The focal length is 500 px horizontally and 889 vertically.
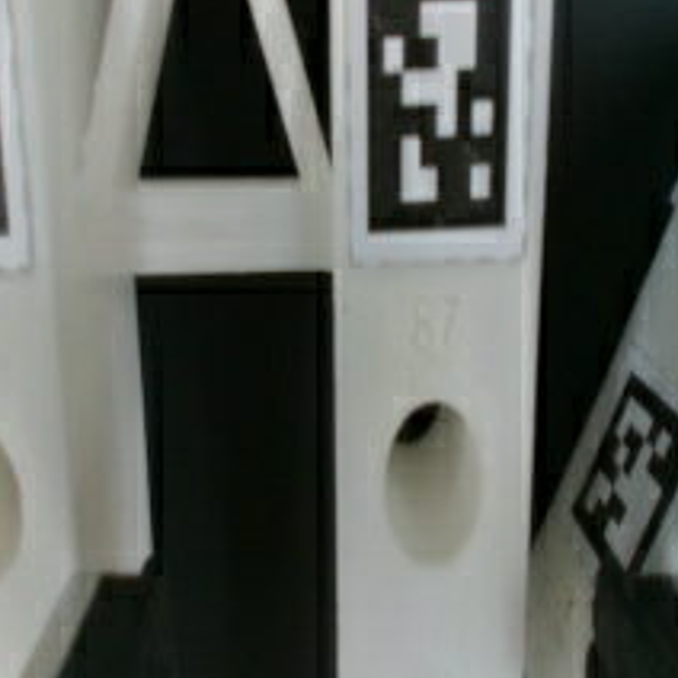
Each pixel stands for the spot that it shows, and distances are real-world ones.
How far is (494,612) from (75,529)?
0.217ft

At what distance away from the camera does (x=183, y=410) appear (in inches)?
4.20

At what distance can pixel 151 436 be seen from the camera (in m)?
0.107

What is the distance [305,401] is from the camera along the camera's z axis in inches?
4.19

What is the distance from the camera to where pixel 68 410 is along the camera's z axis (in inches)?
3.04

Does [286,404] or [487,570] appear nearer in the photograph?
[487,570]

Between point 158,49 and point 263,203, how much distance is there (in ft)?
0.081

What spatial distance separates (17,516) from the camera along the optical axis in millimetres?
87

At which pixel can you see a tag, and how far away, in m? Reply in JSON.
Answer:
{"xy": [436, 110], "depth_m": 0.070}

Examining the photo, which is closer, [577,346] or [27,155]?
[27,155]

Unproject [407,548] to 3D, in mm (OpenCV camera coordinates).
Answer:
(11, 19, 80)

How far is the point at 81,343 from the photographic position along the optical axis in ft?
0.261

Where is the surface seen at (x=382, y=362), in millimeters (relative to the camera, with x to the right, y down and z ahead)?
(6, 2, 75)

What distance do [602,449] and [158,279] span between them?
8.6 cm

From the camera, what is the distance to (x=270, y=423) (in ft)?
0.352

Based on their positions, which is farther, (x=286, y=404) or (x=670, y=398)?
(x=286, y=404)

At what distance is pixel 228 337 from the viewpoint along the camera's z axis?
0.343 feet
